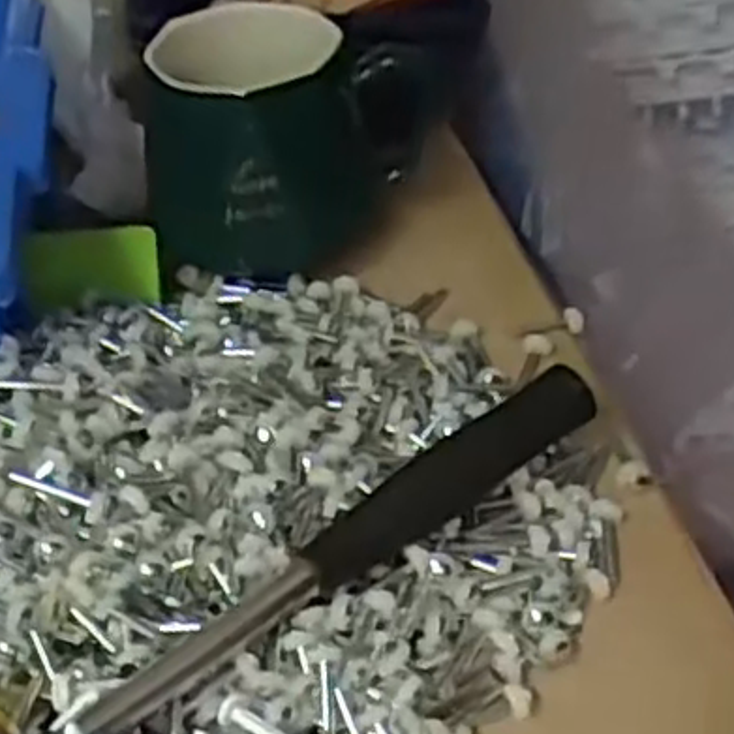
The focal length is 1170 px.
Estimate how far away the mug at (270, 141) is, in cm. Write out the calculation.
Endpoints: (143, 124), (431, 124)
Actual size ≈ 12.0 cm
Apparent size = 431 - 143 = 288 px
Depth = focal length × actual size / apparent size = 1170 × 12.0 / 288 = 48.8 cm
